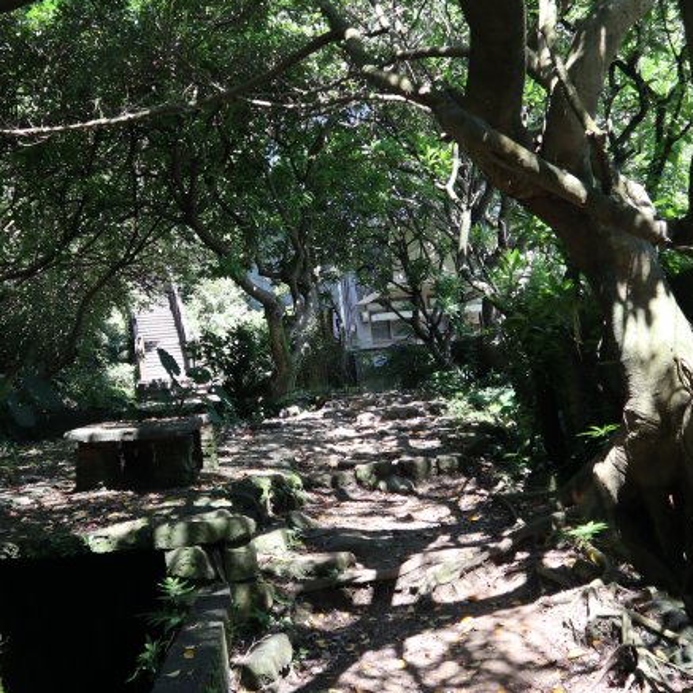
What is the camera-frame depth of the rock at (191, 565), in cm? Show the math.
Edge pixels: (166, 565), (215, 565)
Real size across the line of sight ≈ 30.9 cm
Size in pixels = 215 - 166 = 49 px
Focal length ≈ 990 px
Distance from the camera = focal length × real size / size in pixels = 990 × 30.9 / 49 = 624.3 cm
